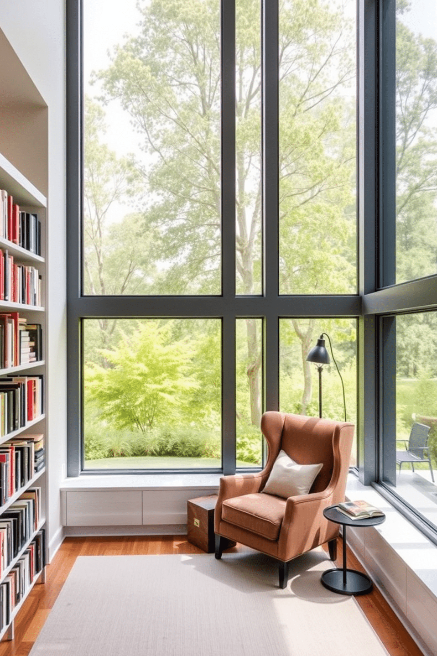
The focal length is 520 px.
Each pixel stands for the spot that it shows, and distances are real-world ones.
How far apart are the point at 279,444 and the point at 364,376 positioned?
95 centimetres

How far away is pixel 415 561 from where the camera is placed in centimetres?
287

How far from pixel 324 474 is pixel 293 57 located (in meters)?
3.57

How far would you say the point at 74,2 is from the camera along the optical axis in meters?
4.44

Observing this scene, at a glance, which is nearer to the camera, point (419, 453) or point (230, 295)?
point (419, 453)

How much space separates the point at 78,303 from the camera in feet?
14.6

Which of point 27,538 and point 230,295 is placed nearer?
point 27,538

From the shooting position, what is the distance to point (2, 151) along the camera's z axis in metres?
3.68

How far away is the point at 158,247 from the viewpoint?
4547 millimetres

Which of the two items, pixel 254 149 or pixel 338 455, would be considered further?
pixel 254 149

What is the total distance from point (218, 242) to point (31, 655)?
3255mm

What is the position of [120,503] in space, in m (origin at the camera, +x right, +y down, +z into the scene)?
(-0.80, 1.43, 4.20)

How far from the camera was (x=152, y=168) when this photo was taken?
455 cm

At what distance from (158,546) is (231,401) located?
131cm

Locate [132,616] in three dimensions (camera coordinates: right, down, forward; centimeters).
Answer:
(-50, 168, 299)

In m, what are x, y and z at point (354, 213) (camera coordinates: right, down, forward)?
(1.22, -1.02, 4.60)

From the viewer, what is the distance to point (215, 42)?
4.55 metres

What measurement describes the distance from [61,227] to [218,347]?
1.66 meters

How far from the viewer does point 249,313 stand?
4.51 meters

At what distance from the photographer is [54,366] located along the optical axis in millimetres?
3976

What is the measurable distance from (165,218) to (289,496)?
99.9 inches
